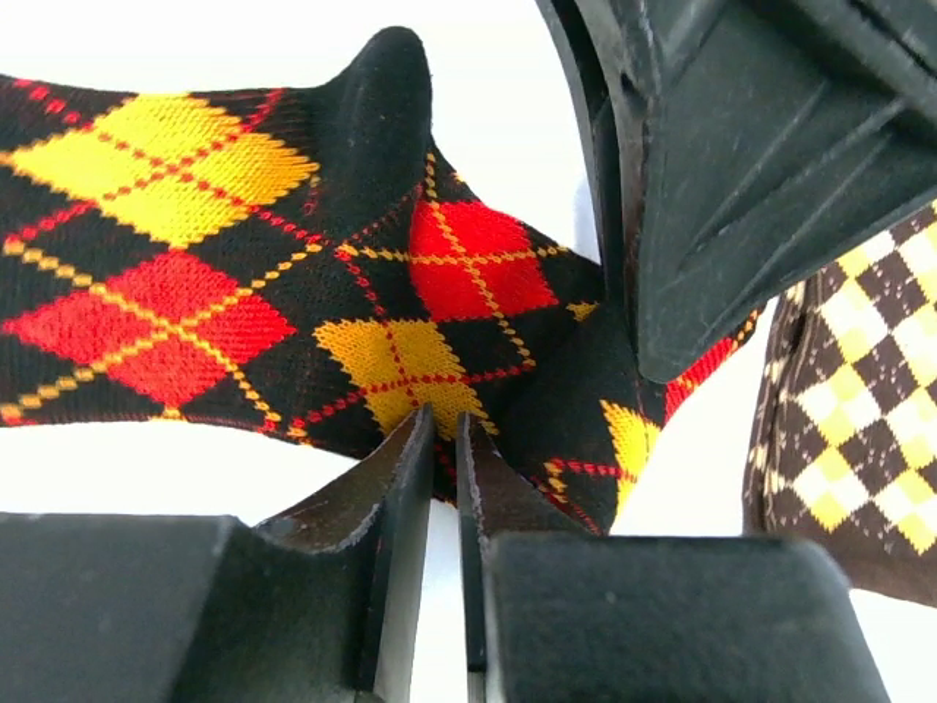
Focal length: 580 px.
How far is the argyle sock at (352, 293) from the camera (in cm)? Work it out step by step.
Real span ≈ 10.2 cm
Endpoints: (325, 448), (399, 30)
Span in pixels = sqrt((399 - 325)^2 + (448 - 30)^2) = 424 px
Depth = focal length * real span / span in pixels = 580 * 10.2 / 424 = 14.0 cm
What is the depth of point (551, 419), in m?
0.141
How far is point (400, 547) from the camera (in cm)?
8.3
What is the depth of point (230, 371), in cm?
13.1
